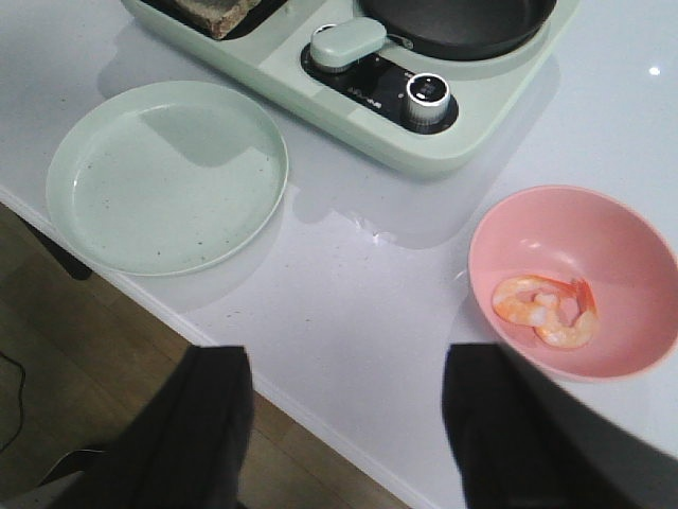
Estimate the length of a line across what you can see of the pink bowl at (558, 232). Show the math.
Real size ≈ 12.8 cm
Opposite edges: (573, 187), (573, 378)
Size in pixels = 378 - 187 = 191 px
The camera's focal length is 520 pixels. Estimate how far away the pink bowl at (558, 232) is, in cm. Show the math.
Distance from the camera = focal length × real size / size in pixels = 520 × 12.8 / 191 = 34.8 cm
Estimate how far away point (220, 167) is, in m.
0.43
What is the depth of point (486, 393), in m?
0.10
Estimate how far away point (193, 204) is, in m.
0.41
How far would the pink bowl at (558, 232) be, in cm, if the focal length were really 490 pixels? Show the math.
Distance from the camera = focal length × real size / size in pixels = 490 × 12.8 / 191 = 32.8 cm
